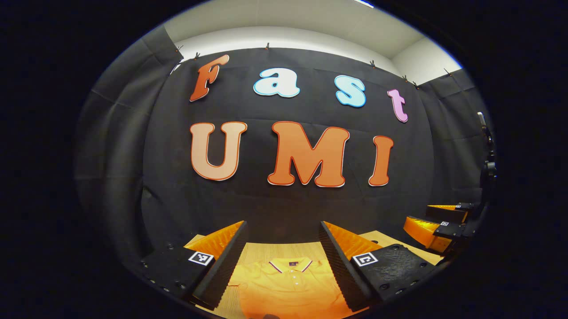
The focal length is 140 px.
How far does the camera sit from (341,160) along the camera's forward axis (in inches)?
27.28

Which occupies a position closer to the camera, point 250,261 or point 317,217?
point 250,261

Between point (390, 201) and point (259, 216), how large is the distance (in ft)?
2.944

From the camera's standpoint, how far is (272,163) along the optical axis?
2.224 ft

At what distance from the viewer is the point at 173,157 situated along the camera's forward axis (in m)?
0.626

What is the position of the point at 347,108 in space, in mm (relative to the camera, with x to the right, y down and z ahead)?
(371, -358, 715)

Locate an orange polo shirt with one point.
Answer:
[288, 285]

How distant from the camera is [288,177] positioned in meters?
0.675

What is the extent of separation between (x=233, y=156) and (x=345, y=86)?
32.33 inches

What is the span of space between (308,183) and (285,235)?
0.361 metres

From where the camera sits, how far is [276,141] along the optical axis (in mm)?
678

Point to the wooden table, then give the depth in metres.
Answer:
(261, 252), 0.585 metres

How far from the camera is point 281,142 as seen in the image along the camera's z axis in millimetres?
664

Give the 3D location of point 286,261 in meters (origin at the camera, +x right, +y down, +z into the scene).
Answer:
(0.015, 0.523, 0.505)

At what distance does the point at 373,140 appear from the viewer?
28.56 inches

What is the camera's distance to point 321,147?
2.229 feet

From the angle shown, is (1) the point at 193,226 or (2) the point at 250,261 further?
(1) the point at 193,226

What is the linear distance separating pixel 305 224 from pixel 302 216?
2.47 inches
